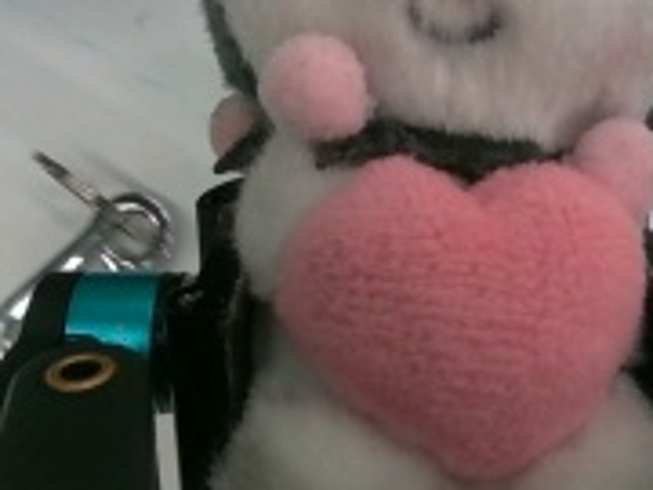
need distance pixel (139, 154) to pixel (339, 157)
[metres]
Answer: It's about 0.120 metres.
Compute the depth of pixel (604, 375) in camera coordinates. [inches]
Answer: Estimated at 2.8 inches.
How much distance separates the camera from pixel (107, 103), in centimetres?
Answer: Estimated at 18.7 centimetres.
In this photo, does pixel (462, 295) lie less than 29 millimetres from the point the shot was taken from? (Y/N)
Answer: N
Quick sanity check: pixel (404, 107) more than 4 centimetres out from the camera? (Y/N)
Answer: Y
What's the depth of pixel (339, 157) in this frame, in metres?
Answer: About 0.073 metres from the camera.
